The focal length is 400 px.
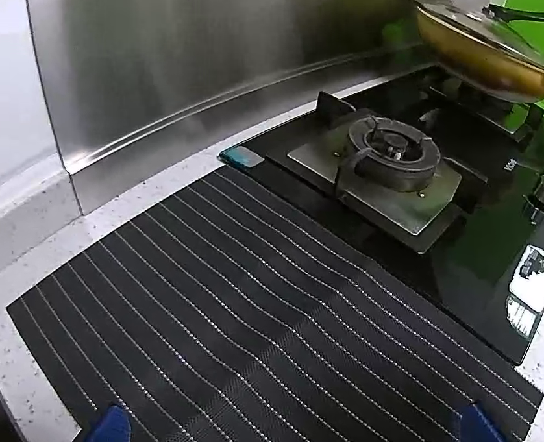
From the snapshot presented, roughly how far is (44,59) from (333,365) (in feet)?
1.209

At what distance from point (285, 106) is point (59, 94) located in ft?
1.109

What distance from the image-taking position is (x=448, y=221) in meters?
0.428

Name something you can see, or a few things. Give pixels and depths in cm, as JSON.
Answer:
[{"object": "pan", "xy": [485, 49], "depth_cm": 52.8}]

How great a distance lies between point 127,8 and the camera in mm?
333

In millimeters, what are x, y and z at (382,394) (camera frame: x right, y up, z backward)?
(87, -135, -286)

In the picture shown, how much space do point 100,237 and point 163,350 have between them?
0.154 m

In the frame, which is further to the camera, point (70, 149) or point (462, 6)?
point (462, 6)

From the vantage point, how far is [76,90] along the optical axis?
0.342 metres

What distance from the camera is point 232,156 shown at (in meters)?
0.486

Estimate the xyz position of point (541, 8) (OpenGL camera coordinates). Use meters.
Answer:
(0.629, 0.562, -0.714)

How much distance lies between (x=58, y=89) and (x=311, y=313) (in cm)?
31.5

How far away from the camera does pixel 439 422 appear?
269 mm

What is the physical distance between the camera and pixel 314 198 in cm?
44.3

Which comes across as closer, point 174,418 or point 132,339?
point 174,418

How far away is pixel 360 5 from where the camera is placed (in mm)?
585

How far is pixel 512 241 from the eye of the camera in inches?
16.68

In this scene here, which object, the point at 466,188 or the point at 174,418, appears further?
the point at 466,188
